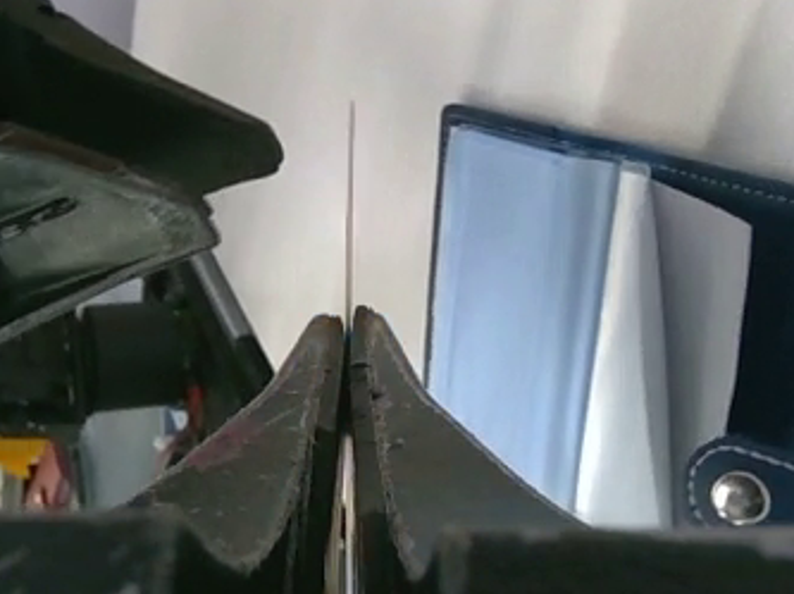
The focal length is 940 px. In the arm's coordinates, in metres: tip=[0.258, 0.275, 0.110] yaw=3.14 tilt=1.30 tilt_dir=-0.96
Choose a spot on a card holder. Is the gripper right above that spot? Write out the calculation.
Card holder: at (790, 459)
Going straight down, the gripper lands at: (744, 315)
Gap right in the image ≈ 0.020 m
Gap up in the image ≈ -0.024 m
Image right, in the arm's axes = (cos(yaw), sin(yaw)) = (cos(3.14), sin(3.14)) = (-1.000, 0.002)
Image up, in the arm's axes = (-sin(yaw), cos(yaw)) = (-0.002, -1.000)
Move = gap right × image right + gap up × image up = 0.020 × (-1.000, 0.002) + (-0.024) × (-0.002, -1.000) = (-0.020, 0.024) m
New position = tip + move = (0.258, 0.275) + (-0.020, 0.024) = (0.238, 0.299) m
Length of the move = √((-0.020)² + 0.024²) = 0.031 m
Lined up (within 0.02 m)? 0.031 ≥ 0.02, so no
